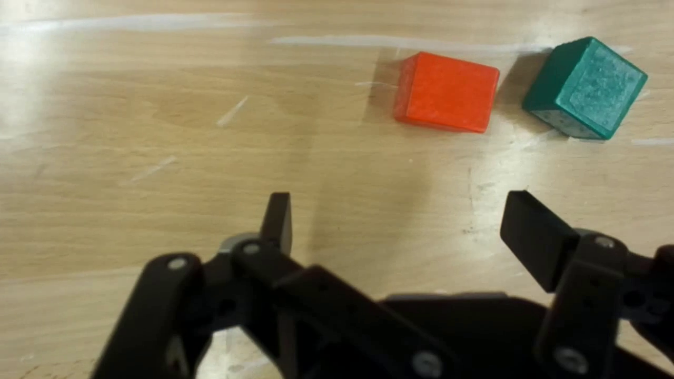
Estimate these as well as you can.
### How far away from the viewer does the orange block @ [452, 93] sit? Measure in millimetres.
About 166 millimetres.

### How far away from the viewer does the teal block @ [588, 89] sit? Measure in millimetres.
About 171 millimetres.

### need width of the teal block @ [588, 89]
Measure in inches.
About 1.7 inches.

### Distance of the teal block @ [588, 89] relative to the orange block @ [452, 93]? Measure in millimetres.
About 62 millimetres.

